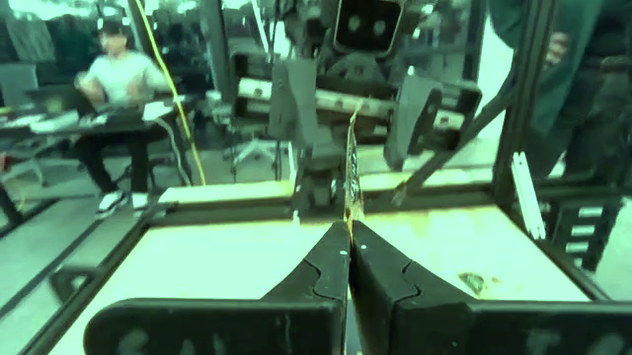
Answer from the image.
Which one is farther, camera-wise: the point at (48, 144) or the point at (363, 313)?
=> point at (48, 144)
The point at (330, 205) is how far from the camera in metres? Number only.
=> 0.633
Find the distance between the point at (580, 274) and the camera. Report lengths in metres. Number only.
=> 0.454
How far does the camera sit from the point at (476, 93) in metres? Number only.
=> 0.240
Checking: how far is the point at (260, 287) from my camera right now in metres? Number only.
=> 0.482
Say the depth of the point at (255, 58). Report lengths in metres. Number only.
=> 0.229
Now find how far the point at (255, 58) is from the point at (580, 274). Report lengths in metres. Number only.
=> 0.529
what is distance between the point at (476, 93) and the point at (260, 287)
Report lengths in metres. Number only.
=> 0.391
